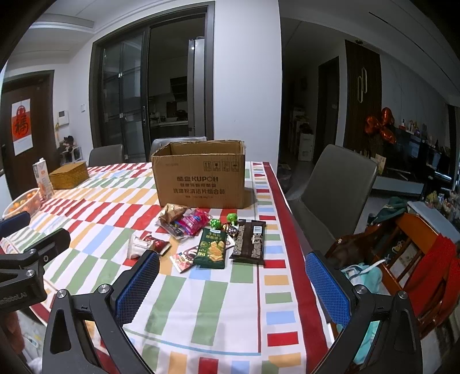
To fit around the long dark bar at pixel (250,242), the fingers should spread 6 cm.
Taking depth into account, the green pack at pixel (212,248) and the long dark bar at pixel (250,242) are 7 cm apart.
